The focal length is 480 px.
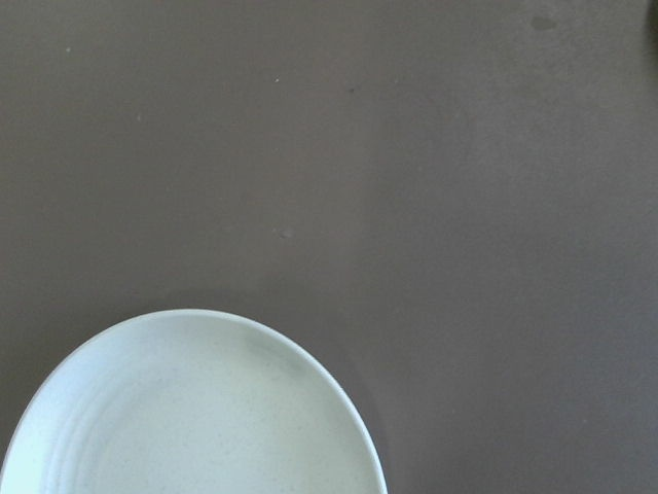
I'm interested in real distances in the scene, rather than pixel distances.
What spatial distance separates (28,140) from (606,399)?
0.369 meters

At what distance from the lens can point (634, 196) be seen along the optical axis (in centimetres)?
24.0

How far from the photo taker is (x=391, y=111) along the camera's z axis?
0.890 feet

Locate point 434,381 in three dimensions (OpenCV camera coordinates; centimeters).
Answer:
(5.3, 6.9, 24.1)

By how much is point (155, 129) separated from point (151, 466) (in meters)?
0.196

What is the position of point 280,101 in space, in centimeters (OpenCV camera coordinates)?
(-3.0, -8.6, 28.5)

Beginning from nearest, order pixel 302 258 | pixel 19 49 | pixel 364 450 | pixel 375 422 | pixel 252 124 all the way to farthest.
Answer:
pixel 364 450, pixel 375 422, pixel 302 258, pixel 252 124, pixel 19 49

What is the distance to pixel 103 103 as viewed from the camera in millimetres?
306

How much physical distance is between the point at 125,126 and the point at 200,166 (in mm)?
60

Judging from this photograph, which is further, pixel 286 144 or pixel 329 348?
pixel 286 144

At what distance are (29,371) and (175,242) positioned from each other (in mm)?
117

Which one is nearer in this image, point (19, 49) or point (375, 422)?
point (375, 422)

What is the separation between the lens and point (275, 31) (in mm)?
295

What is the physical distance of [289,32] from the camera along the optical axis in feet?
0.960

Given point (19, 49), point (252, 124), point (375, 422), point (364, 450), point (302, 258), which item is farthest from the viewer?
point (19, 49)

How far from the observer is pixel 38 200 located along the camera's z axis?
30.2 centimetres

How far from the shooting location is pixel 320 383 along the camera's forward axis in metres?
0.230

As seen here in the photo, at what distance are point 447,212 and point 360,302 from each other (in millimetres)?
67

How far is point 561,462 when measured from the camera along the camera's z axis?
22.4 cm

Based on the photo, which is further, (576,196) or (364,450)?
(576,196)

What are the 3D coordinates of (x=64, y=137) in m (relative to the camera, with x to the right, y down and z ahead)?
(-0.172, -0.070, 0.307)

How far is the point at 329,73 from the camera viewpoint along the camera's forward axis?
283 millimetres

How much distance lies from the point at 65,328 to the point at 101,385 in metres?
0.050
